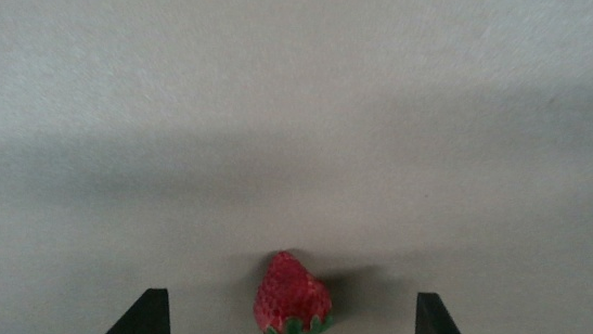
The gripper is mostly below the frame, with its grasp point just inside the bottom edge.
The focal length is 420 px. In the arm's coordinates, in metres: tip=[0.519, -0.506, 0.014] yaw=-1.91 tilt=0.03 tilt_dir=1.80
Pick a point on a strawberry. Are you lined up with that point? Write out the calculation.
Strawberry: at (291, 298)
Going straight down, the gripper lands at: (293, 318)
Gap right in the picture ≈ 0.000 m
Gap up in the picture ≈ 0.010 m
Picture right, in the arm's axes = (cos(yaw), sin(yaw)) = (cos(-1.91), sin(-1.91)) = (-0.333, -0.943)
Picture up, in the arm's axes = (-sin(yaw), cos(yaw)) = (0.943, -0.333)
Move = gap right * picture right + gap up * picture up = 0.000 * (-0.333, -0.943) + 0.010 * (0.943, -0.333) = (0.009, -0.003) m
Target = tip + move = (0.519, -0.506) + (0.009, -0.003) = (0.528, -0.509) m
Distance to move = sqrt(0.009^2 + (-0.003)^2) = 0.009 m
Lined up (within 0.02 m)? 0.009 < 0.02, so yes
